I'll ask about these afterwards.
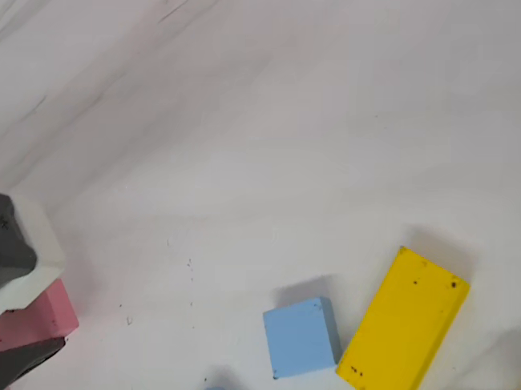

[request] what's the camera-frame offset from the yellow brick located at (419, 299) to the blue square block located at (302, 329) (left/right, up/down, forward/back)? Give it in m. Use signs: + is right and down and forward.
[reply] -0.05, 0.02, 0.02
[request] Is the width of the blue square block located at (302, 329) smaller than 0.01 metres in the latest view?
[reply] No.
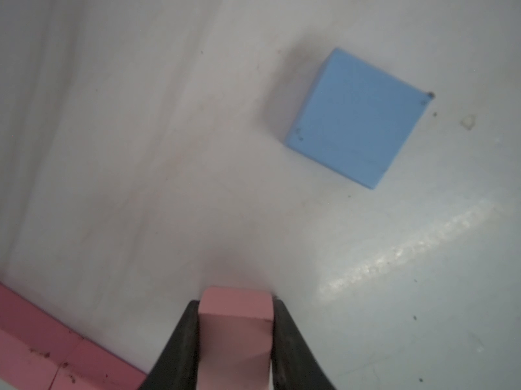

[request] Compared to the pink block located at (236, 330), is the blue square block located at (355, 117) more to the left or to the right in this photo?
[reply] right
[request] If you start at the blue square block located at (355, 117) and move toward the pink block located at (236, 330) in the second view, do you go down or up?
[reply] down
